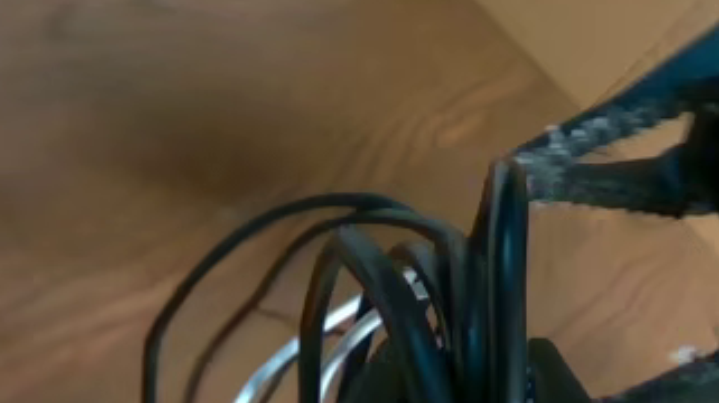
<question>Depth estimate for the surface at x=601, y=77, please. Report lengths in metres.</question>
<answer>I'd estimate 0.915 metres.</answer>
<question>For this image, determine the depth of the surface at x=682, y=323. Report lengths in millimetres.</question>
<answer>802 millimetres or so.</answer>
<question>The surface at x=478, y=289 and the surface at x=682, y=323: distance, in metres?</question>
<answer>That's roughly 0.807 metres.</answer>
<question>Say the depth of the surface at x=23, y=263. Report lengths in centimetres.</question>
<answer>53.0 centimetres from the camera.</answer>
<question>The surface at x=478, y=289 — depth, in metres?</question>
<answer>That's 0.088 metres.</answer>
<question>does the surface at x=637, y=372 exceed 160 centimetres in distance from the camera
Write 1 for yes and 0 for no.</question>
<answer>0</answer>
